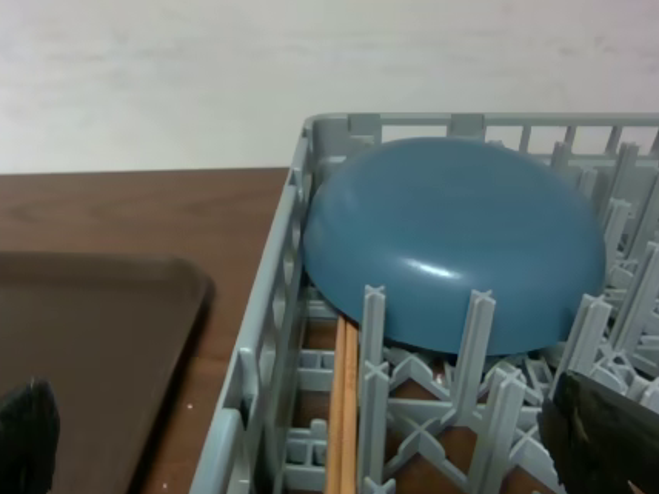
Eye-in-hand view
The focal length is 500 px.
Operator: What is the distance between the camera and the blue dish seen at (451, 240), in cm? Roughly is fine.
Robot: 28 cm
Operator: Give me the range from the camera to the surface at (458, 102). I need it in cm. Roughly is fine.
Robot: 57 cm
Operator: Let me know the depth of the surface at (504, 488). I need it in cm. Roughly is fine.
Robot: 26 cm
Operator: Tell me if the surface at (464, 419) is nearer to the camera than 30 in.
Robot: yes
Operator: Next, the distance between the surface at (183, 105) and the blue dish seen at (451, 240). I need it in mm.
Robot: 395 mm
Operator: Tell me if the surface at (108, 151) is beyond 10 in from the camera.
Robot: yes
